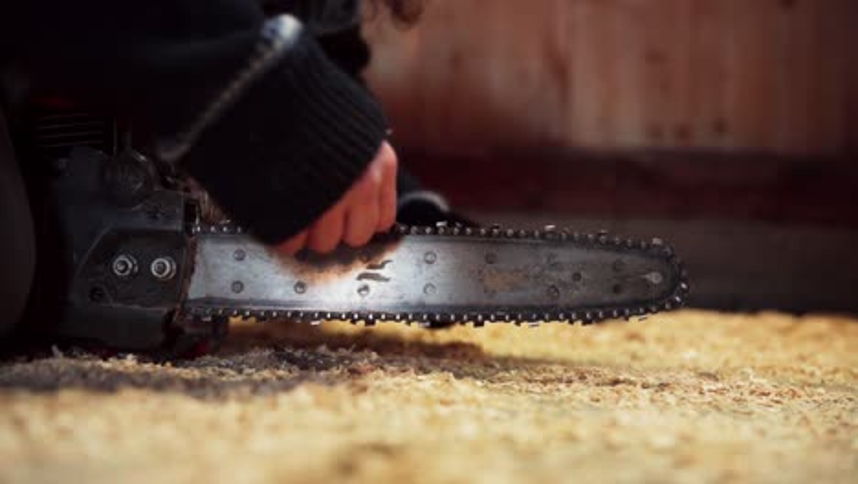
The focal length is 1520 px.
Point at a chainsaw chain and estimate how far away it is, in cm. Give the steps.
Pixel: (477, 318)
Edge pixels: (184, 310), (686, 274)
Apparent size = sqrt((686 - 184)^2 + (310 - 274)^2) = 503 px
Physical size: about 37.1 cm
Distance = focal length * physical size / apparent size = 1520 * 37.1 / 503 = 112.1 cm
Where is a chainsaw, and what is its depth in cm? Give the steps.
Pixel: (226, 274)
Edge pixels: (44, 235), (682, 296)
Apparent size = sqrt((682 - 44)^2 + (296 - 235)^2) = 641 px
Physical size: about 46.9 cm
Distance = focal length * physical size / apparent size = 1520 * 46.9 / 641 = 111.2 cm
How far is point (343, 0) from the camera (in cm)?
126.7
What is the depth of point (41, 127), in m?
1.099
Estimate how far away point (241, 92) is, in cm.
92.8
